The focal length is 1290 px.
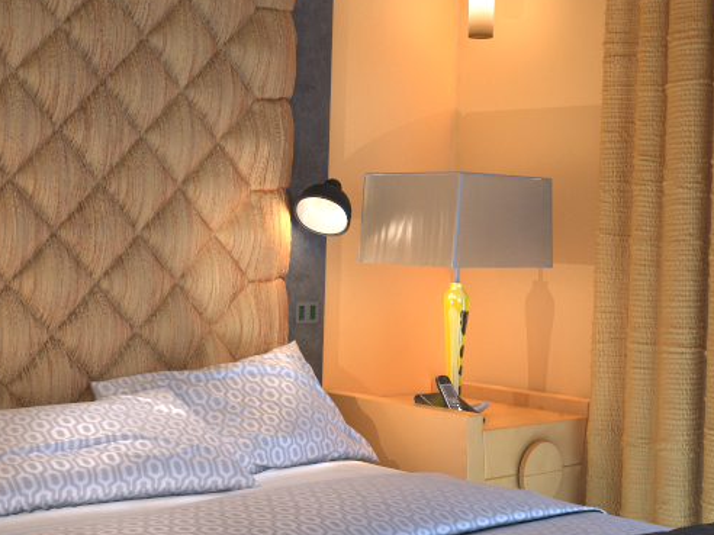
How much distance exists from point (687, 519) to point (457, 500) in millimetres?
1171

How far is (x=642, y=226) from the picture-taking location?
407cm

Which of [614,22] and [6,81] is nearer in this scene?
[6,81]

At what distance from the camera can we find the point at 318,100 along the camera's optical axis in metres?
4.32

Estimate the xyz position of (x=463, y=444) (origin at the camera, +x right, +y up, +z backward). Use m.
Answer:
(0.32, -0.54, -3.96)

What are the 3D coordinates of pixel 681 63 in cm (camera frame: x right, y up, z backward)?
(98, 62, -397)

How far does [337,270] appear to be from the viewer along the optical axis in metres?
4.50

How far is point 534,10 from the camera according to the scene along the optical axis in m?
4.63

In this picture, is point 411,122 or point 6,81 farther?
point 411,122

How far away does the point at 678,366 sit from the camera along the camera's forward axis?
399cm

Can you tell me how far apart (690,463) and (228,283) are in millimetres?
1510

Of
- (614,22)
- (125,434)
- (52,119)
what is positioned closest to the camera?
(125,434)

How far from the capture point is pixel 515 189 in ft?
13.7

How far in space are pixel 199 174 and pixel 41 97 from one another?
595 millimetres

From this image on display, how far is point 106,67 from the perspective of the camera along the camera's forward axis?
3.68 meters

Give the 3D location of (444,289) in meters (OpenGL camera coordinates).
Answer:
(0.33, -0.08, -4.90)

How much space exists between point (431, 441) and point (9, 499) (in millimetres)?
1491

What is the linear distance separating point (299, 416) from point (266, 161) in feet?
2.76

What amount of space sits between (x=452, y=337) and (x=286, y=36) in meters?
1.12

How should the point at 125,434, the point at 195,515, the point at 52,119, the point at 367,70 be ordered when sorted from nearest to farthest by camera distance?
1. the point at 195,515
2. the point at 125,434
3. the point at 52,119
4. the point at 367,70

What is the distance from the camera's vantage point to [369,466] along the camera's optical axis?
12.8 feet

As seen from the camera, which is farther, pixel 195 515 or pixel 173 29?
pixel 173 29

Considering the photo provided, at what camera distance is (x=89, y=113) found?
11.9 ft
